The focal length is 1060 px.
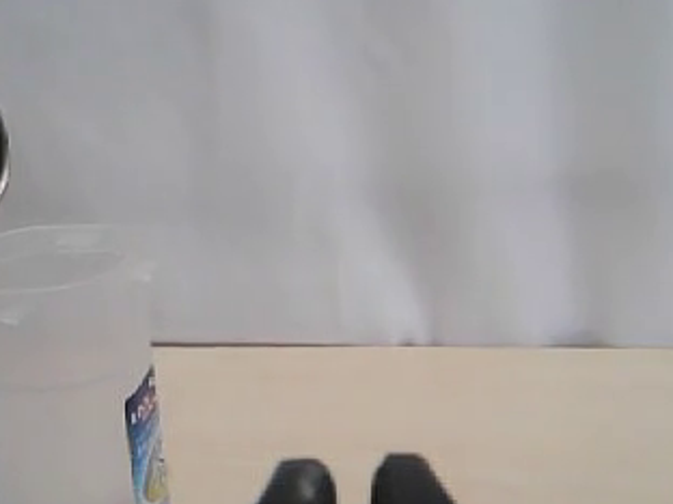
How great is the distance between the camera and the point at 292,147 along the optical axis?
68.3 cm

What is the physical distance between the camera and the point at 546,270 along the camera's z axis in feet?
2.25

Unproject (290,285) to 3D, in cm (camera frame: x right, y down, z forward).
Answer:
(-3.1, 2.3, 71.8)

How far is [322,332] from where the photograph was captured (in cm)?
72.7

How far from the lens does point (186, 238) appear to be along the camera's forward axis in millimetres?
716

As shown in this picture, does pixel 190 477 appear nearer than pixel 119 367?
No

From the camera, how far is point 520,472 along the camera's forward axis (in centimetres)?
55.5

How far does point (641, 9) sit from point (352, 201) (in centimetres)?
20.7

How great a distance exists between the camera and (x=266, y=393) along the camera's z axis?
660 mm

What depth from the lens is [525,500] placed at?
1.738 feet

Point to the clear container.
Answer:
(70, 442)

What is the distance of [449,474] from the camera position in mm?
558

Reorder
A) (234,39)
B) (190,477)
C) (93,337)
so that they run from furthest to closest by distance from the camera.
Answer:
(234,39) → (190,477) → (93,337)

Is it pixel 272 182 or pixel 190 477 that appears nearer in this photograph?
pixel 190 477

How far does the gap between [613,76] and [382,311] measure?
0.687 ft

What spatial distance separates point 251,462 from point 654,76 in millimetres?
325

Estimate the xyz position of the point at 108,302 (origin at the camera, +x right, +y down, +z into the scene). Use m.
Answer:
(-0.084, 0.019, 0.391)

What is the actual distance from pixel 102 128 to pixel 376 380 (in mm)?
243
